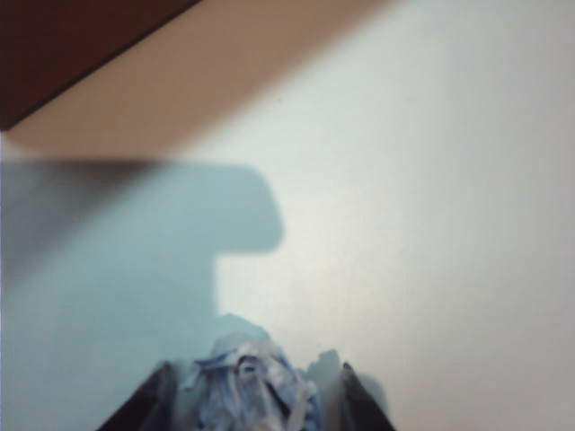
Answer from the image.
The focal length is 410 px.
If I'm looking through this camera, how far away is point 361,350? I'd estimate 4.5 in.
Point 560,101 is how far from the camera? Roughly 4.9 in from the viewpoint.
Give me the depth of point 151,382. 3.4 in.
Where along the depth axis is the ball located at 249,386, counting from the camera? About 4.1 in.
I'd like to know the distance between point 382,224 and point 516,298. It's about 1.8 in.
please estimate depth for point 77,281 Maybe 4.2 in.
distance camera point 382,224 Its depth is about 4.6 in.
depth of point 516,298 Looks like 4.7 in.
